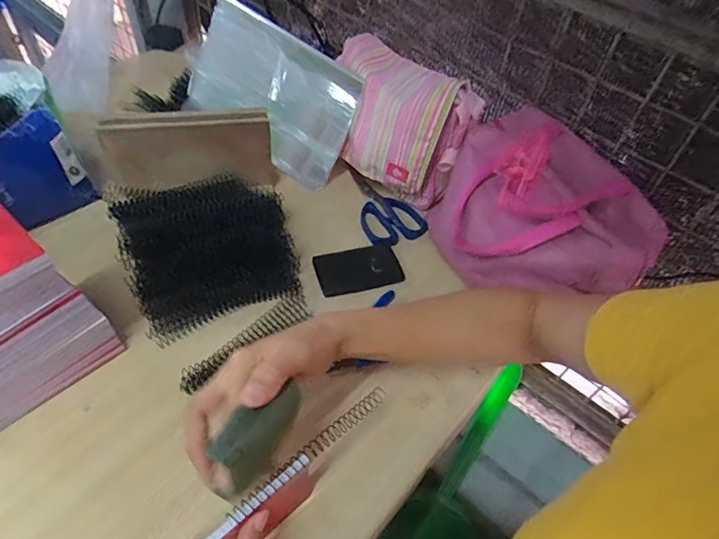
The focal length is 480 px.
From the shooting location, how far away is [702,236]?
59.2 centimetres

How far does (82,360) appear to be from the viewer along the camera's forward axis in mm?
470

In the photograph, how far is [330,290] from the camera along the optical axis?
1.924ft

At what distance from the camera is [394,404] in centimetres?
49.8

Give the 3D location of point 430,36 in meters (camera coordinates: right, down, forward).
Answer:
(0.102, -0.336, 0.690)

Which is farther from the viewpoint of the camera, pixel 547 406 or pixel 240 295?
pixel 547 406

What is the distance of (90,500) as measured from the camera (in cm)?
41.0

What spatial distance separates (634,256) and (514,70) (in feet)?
0.97

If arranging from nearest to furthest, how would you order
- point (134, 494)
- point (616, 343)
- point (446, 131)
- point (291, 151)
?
1. point (616, 343)
2. point (134, 494)
3. point (446, 131)
4. point (291, 151)

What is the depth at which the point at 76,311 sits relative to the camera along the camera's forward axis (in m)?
0.44

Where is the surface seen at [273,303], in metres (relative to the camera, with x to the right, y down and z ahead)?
(-0.101, 0.040, 0.561)

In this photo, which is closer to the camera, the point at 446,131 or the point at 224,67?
the point at 446,131

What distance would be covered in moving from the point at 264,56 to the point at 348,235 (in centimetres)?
29.9

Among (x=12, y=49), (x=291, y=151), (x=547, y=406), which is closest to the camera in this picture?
(x=291, y=151)

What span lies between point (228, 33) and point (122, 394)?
0.55 m

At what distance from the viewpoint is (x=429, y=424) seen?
0.49 metres

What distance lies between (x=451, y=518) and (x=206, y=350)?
1.03m

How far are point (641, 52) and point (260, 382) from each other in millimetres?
554

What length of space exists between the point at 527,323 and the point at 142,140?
50.4cm

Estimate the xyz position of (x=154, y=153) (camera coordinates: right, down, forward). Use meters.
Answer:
(-0.263, -0.150, 0.616)

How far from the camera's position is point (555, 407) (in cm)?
92.0

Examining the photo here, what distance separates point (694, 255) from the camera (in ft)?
1.99

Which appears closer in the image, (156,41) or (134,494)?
(134,494)
